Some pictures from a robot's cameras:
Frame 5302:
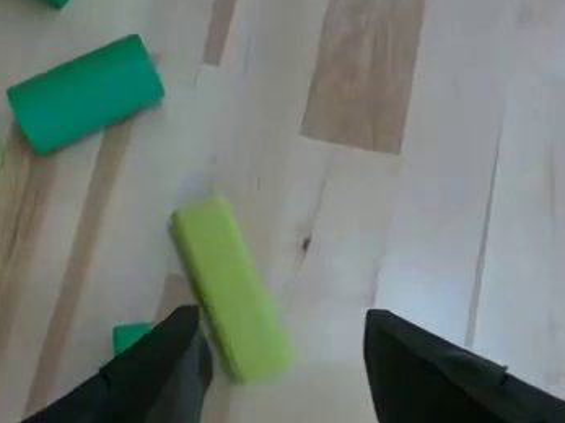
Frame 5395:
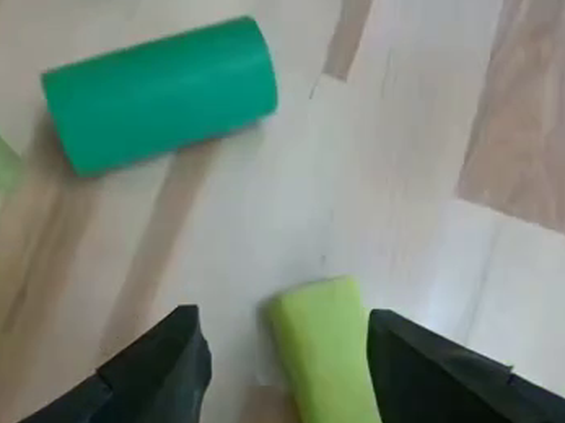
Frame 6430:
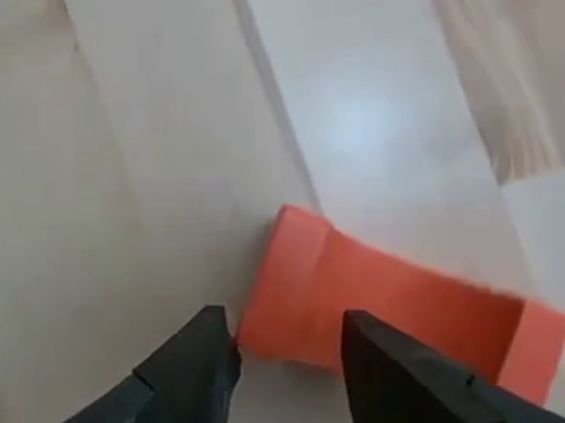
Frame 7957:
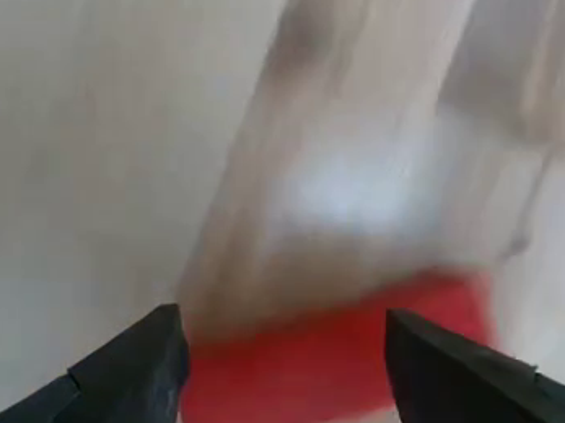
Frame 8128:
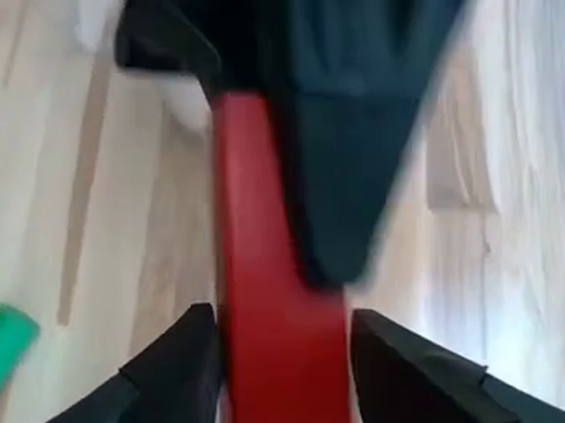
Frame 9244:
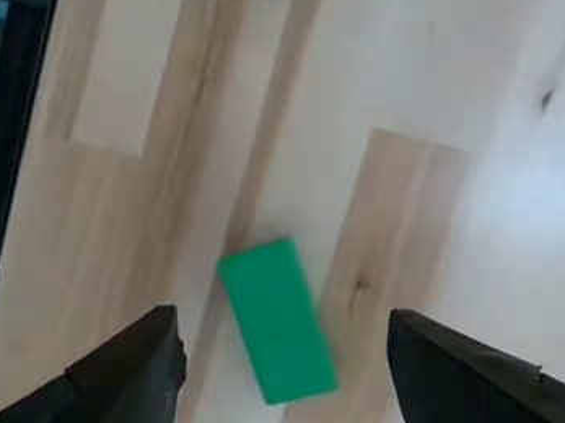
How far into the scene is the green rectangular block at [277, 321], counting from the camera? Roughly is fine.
20 cm.
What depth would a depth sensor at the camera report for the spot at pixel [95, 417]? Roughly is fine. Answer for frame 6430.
6 cm.
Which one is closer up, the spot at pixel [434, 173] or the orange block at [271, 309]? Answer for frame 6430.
The orange block at [271, 309].
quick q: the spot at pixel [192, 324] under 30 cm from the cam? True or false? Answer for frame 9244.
True.
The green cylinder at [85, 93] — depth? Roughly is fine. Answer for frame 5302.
22 cm.
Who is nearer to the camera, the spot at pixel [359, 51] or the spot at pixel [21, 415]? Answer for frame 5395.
The spot at pixel [21, 415].
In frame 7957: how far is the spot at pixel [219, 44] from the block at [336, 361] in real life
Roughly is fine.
8 cm.
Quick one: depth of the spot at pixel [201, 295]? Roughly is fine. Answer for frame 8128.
33 cm.
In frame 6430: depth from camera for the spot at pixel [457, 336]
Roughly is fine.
11 cm.
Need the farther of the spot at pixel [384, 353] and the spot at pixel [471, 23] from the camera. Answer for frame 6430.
The spot at pixel [471, 23].
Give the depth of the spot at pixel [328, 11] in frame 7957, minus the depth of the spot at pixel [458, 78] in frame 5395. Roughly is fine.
-5 cm.
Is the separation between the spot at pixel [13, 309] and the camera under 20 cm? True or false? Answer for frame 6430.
True.
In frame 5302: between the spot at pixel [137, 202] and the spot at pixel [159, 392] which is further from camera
The spot at pixel [137, 202].
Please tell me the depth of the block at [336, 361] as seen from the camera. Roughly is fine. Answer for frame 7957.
13 cm.
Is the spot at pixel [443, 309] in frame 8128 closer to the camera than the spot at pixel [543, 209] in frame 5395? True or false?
False.
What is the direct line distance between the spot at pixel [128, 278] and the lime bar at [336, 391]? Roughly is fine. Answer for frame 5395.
7 cm.
